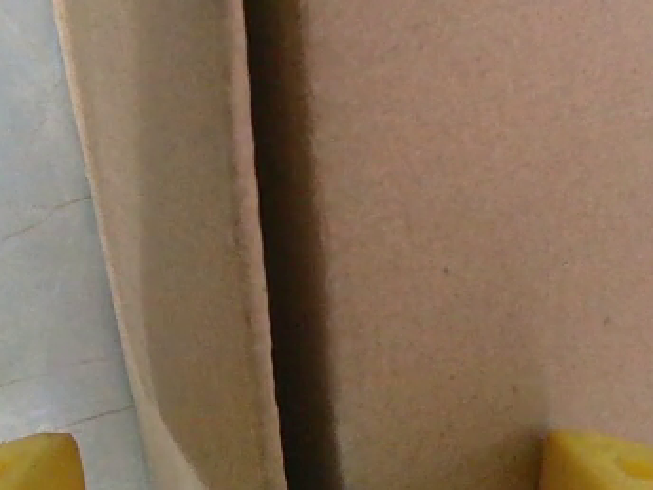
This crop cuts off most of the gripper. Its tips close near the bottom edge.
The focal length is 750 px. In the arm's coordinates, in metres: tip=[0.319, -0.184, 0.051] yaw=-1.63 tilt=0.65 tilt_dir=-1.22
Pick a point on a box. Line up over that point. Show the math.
Box: at (494, 65)
Going straight down, the gripper lands at: (306, 474)
Gap right in the picture ~ 0.017 m
Gap up in the picture ~ 0.050 m
Picture right, in the arm's axes = (cos(yaw), sin(yaw)) = (cos(-1.63), sin(-1.63)) = (-0.059, -0.998)
Picture up, in the arm's axes = (-sin(yaw), cos(yaw)) = (0.998, -0.059)
Move = gap right * picture right + gap up * picture up = 0.017 * (-0.059, -0.998) + 0.050 * (0.998, -0.059) = (0.049, -0.020) m
New position = tip + move = (0.319, -0.184) + (0.049, -0.020) = (0.368, -0.204) m
Distance to move = sqrt(0.049**2 + (-0.020)**2) = 0.053 m
Lined up before moving (within 0.02 m)? 0.053 >= 0.02, so no
